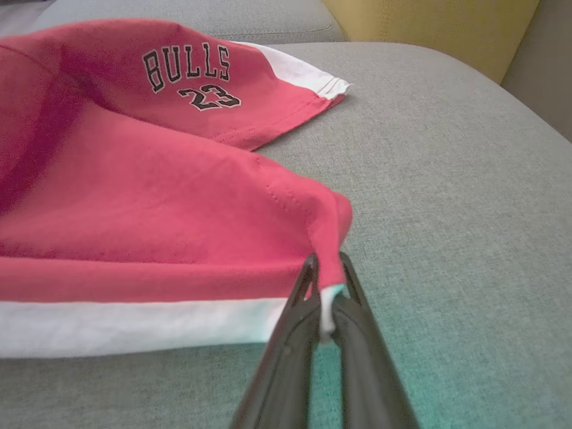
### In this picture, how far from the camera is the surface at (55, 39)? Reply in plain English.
172 mm.

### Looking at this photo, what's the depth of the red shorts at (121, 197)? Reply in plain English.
Somewhere near 157 mm.

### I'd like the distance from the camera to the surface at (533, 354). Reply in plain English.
I'd say 121 mm.

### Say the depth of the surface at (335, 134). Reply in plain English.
The surface at (335, 134) sits about 228 mm away.

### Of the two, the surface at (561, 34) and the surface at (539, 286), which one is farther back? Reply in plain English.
It would be the surface at (561, 34).

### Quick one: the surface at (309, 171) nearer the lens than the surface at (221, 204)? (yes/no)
no

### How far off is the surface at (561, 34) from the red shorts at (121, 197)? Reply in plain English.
Just about 677 mm.

